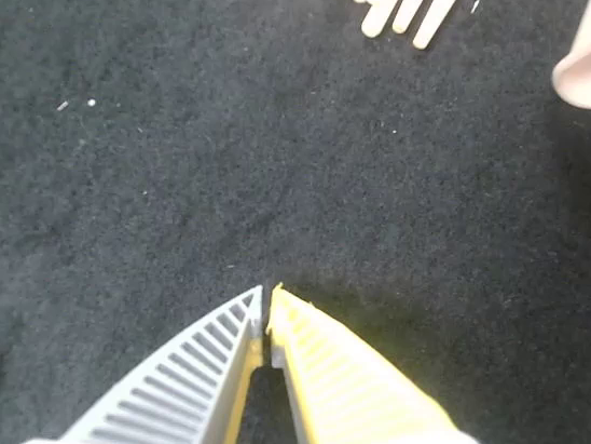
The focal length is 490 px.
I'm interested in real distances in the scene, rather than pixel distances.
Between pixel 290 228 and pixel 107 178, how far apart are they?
52mm

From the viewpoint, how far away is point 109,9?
13.8cm

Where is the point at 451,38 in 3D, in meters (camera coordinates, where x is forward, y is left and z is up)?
(0.140, -0.044, 0.052)

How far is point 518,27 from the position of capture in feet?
0.462

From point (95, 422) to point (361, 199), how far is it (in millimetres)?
84

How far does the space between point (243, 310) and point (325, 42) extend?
0.078 meters

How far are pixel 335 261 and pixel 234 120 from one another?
0.048m

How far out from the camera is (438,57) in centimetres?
13.9

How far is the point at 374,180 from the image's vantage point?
0.136 metres

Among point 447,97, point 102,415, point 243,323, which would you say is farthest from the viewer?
point 447,97

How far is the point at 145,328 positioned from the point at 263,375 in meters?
0.034

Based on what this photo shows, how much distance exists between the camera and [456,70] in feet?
0.456

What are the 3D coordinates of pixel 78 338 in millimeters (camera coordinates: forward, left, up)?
(130, 58, -31)

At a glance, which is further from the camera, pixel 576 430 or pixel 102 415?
pixel 576 430

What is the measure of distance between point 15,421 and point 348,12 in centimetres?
14.3

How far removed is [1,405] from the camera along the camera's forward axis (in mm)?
128

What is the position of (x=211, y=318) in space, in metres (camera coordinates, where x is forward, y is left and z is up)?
(0.113, 0.019, -0.022)

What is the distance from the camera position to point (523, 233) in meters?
0.136

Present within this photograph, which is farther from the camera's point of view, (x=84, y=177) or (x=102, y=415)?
(x=84, y=177)

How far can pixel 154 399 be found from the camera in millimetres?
89

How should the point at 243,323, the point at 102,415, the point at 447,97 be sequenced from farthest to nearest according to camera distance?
the point at 447,97
the point at 243,323
the point at 102,415

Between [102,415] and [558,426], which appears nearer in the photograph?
[102,415]

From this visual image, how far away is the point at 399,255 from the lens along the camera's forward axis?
0.134 metres
